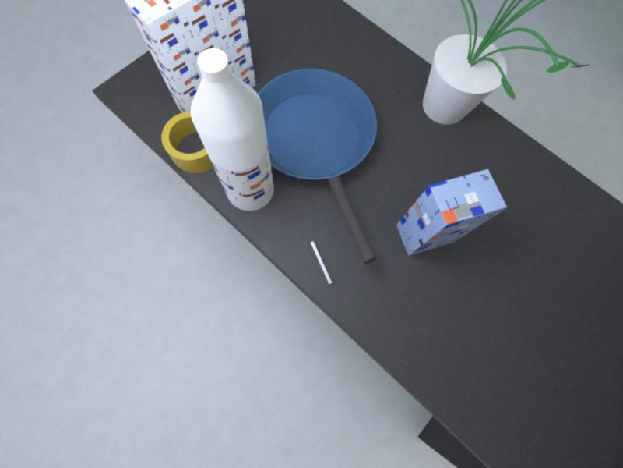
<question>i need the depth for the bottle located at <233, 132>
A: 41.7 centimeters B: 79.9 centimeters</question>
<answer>A</answer>
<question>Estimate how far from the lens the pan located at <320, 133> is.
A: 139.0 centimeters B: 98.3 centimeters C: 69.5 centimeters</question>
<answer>C</answer>
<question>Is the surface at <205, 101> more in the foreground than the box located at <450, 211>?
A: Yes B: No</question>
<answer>A</answer>
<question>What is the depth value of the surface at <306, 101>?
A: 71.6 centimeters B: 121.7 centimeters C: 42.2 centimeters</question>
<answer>A</answer>
